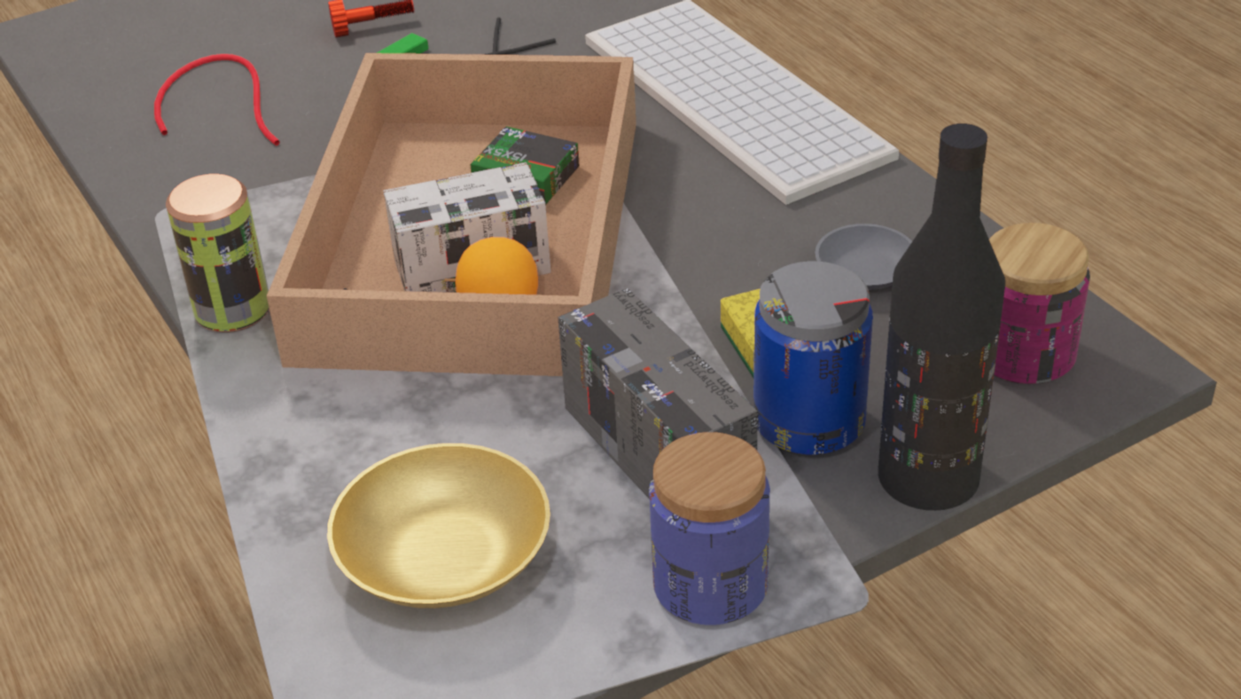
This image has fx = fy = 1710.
Given the point at (924, 367) and the keyboard at pixel (744, 101), return the one closer to the camera. Answer in a sentence. It looks like the point at (924, 367) is nearer.
Given the point at (932, 646) and the bowl at pixel (864, 252), return the one closer to the camera. Answer in a sentence. It looks like the bowl at pixel (864, 252) is nearer.
Estimate the distance between the camera and the can at pixel (219, 252). Answer in a sentence. It's about 4.6 feet away.
